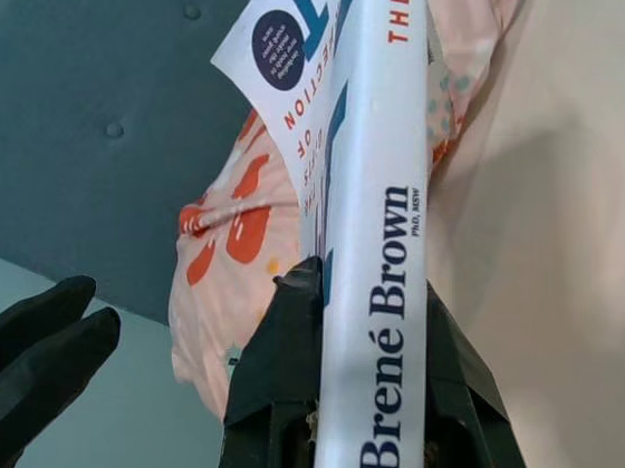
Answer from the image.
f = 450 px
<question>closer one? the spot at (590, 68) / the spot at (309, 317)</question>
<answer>spot at (309, 317)</answer>
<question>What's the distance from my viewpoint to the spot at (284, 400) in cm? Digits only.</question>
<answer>7</answer>
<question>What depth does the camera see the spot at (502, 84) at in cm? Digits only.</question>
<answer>46</answer>
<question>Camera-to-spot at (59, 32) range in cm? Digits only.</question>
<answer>62</answer>
